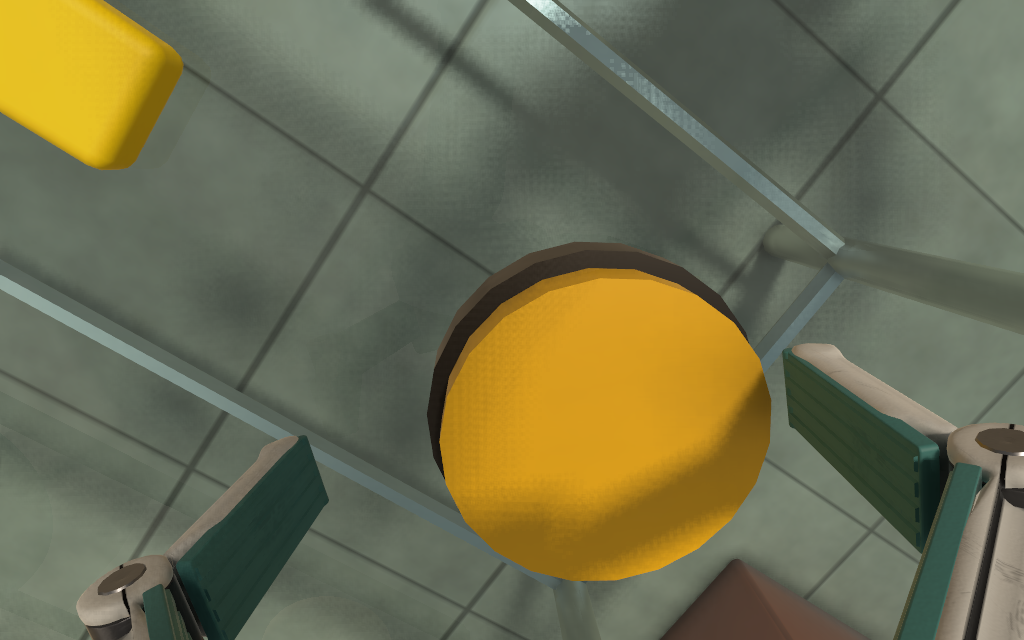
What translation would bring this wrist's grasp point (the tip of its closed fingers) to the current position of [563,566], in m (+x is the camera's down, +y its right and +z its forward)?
(0.045, 0.008, 0.007)

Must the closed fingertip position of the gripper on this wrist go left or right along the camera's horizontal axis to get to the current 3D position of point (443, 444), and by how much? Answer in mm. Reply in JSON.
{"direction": "left", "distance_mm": 29}

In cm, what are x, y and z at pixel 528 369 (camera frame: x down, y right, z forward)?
(1.4, 0.5, 15.6)

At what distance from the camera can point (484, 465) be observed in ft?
0.537

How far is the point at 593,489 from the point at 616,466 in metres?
0.010

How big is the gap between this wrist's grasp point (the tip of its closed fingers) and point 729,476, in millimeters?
60

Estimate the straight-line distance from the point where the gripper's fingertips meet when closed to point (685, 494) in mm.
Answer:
50

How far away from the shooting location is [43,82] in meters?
0.145

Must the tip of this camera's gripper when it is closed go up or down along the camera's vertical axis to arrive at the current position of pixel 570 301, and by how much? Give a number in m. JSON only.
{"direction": "up", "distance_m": 0.038}

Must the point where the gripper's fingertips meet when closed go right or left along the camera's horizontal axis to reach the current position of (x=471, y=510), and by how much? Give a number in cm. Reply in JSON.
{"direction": "left", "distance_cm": 2.1}

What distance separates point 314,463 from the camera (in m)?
0.173

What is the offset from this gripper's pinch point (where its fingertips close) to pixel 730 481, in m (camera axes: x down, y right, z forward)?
(0.017, 0.059, 0.002)

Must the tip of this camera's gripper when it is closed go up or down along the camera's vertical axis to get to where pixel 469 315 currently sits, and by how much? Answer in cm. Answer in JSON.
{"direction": "up", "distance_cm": 3.5}

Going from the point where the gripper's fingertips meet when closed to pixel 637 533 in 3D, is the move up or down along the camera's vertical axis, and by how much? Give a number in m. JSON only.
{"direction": "down", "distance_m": 0.034}

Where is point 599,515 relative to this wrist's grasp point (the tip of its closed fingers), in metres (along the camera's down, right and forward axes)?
(0.027, 0.018, 0.002)

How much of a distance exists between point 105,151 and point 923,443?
0.207 meters

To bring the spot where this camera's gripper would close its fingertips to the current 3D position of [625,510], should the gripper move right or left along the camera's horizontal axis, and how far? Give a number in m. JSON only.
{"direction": "right", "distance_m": 0.026}

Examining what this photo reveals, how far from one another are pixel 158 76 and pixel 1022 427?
0.699 ft

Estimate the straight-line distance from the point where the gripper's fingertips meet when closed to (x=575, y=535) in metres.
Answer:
0.036

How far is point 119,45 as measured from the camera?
144mm
